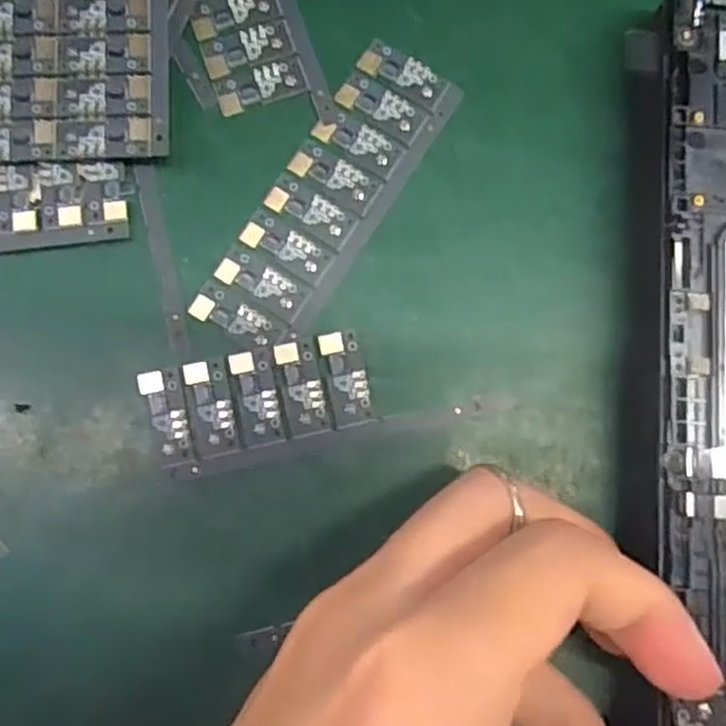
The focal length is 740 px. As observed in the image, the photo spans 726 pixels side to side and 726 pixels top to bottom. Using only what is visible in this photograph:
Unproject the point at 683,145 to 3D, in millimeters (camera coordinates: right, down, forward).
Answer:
(81, -55, 187)

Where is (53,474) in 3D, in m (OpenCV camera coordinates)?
(-0.082, 0.030, 0.195)

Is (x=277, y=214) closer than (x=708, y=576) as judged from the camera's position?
No

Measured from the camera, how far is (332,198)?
0.207m

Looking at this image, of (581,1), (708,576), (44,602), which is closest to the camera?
(708,576)

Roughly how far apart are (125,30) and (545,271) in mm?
136

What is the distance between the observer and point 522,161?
21.7 cm

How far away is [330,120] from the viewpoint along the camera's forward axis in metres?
0.211

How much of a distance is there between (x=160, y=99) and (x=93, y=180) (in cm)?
2.9

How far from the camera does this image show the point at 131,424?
196 mm

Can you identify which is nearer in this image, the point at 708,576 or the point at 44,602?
the point at 708,576

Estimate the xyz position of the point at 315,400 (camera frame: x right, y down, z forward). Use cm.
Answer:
(-1.3, 1.0, 19.8)

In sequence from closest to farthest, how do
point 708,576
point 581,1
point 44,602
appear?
1. point 708,576
2. point 44,602
3. point 581,1

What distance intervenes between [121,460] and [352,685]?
0.327 feet

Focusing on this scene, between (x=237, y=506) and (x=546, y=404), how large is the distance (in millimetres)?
88

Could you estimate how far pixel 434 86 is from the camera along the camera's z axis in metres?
0.213

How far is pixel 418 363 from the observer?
200 millimetres

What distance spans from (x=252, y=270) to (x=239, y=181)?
2.6 centimetres

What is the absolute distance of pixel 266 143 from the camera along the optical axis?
0.210m

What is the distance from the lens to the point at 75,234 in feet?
0.662

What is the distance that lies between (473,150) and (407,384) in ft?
0.240

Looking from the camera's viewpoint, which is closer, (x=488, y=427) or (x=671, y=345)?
(x=671, y=345)

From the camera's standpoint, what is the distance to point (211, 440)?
196mm
